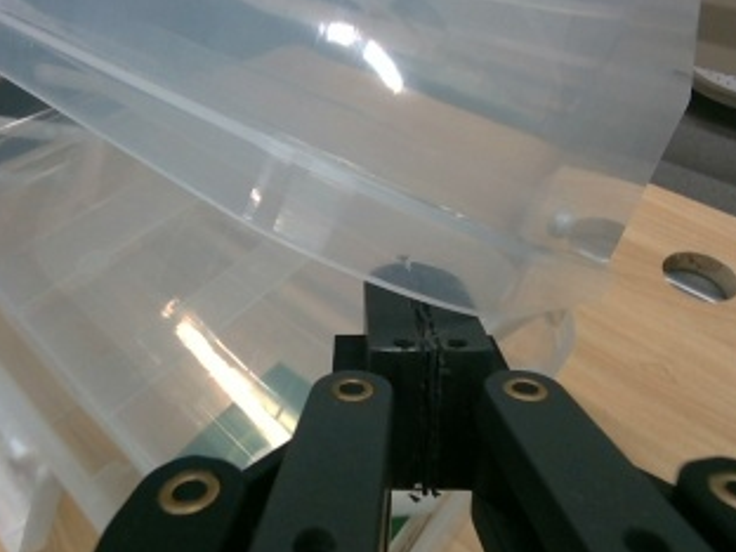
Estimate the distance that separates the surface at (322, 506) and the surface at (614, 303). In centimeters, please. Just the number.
35.0
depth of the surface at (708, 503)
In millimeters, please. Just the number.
54
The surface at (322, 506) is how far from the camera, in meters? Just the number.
0.049
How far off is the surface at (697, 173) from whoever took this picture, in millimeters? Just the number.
1445
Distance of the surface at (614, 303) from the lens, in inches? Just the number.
13.9
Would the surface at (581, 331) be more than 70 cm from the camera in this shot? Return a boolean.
false
